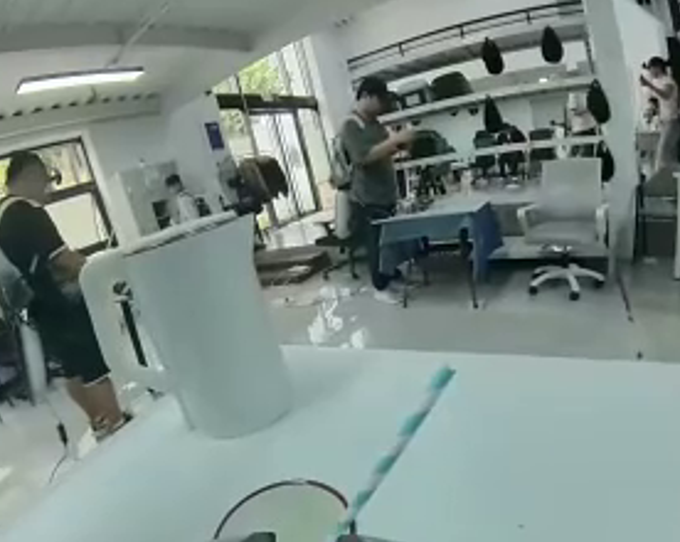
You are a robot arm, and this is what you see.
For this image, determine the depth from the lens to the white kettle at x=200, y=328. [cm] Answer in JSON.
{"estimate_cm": 36.8}
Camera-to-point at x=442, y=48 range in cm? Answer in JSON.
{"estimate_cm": 283.2}
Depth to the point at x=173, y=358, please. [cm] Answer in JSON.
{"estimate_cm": 38.0}
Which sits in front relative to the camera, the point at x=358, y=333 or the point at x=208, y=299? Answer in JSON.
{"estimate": "point at x=208, y=299"}
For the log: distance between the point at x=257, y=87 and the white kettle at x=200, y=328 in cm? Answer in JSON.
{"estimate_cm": 591.7}
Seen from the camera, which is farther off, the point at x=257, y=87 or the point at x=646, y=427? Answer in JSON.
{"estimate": "point at x=257, y=87"}
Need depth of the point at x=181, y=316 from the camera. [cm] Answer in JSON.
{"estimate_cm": 36.4}
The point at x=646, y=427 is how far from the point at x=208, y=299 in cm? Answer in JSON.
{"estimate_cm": 45.3}
